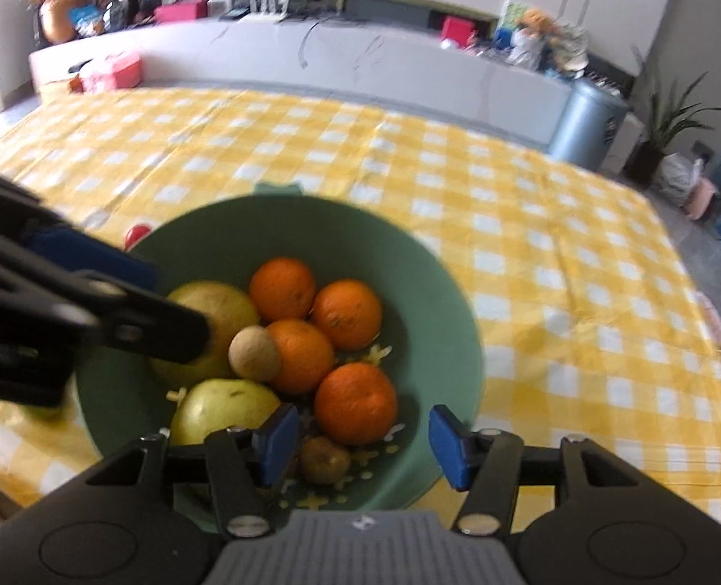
How far back from the lens is the surface at (397,145)?
A: 47 centimeters B: 26 centimeters
A
How far back from the lens is the green bowl at pixel (433,302)?
A: 38 centimeters B: 22 centimeters
B
How far back from the lens is the white counter at pixel (317,66)?
A: 88 centimeters B: 153 centimeters
B
How far back from the lens is the surface at (519,69)?
A: 139 centimeters B: 74 centimeters C: 261 centimeters D: 490 centimeters
A
